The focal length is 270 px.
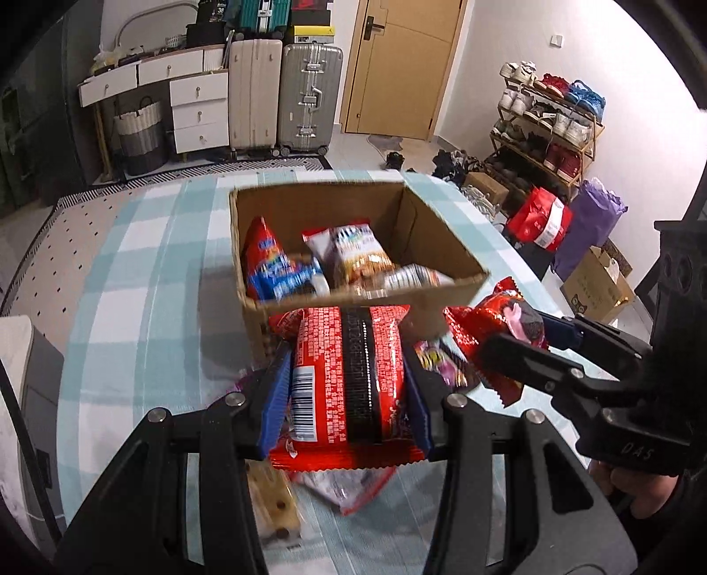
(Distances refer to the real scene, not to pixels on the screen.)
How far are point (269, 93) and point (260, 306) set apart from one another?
5.185 feet

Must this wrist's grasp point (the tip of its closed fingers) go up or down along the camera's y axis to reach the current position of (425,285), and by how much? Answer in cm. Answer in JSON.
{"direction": "up", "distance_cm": 2.8}

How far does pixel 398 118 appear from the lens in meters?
2.11

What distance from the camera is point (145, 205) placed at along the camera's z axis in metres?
0.37

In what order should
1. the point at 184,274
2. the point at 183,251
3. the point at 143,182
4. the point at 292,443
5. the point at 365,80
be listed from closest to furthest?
the point at 292,443, the point at 184,274, the point at 183,251, the point at 143,182, the point at 365,80

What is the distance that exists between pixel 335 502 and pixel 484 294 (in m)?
0.31

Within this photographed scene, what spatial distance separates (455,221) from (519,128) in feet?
4.93

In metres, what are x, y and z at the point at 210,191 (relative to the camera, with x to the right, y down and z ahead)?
(-0.238, -0.151, 0.421)

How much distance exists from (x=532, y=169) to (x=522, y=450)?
1879mm

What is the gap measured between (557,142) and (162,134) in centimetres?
237.6

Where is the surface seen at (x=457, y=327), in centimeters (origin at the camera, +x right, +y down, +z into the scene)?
(6.1, 2.8, 13.9)

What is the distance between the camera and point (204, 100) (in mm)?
1143

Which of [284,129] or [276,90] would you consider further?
[284,129]

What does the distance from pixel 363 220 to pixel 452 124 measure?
2.44 meters

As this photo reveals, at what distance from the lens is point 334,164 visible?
1578 mm

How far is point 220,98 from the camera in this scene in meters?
1.18

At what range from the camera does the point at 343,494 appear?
14.7 centimetres

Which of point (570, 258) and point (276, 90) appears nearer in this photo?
point (570, 258)

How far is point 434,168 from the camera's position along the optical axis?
1.83 metres

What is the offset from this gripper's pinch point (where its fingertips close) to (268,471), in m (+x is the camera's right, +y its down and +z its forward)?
(-0.055, 0.105, 0.022)

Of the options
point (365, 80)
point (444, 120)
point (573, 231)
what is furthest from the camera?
point (444, 120)

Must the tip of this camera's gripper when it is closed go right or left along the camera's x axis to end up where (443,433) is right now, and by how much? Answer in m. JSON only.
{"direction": "right", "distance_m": 0.030}

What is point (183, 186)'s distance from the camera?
16.66 inches

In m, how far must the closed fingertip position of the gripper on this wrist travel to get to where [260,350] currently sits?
0.08

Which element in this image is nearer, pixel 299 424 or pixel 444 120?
pixel 299 424

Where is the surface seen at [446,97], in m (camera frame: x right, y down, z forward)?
(0.939, -1.681, 2.016)

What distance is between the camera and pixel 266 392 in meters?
0.08
